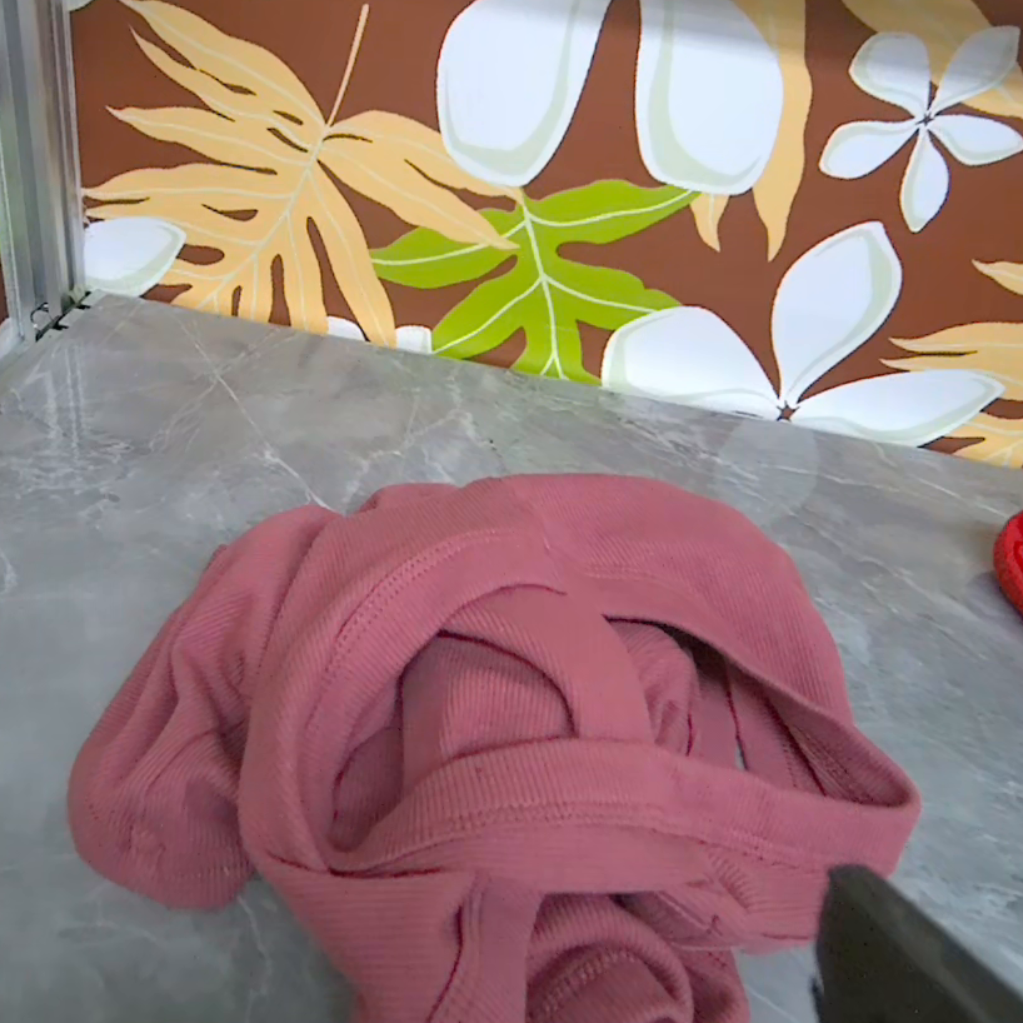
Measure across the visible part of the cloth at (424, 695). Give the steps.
True span ≈ 18.3 cm
Endpoints: (244, 535), (738, 976)
Apparent span = √((738 − 244)² + (976 − 535)²) = 662 px
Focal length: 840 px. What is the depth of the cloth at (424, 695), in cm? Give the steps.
Distance from the camera = focal length × true span ÷ apparent span = 840 × 18.3 ÷ 662 = 23.2 cm
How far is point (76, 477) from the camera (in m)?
0.37
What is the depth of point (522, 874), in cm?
18.2
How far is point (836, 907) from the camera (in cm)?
9.2
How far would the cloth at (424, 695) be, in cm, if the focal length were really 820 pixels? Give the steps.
Distance from the camera = focal length × true span ÷ apparent span = 820 × 18.3 ÷ 662 = 22.7 cm
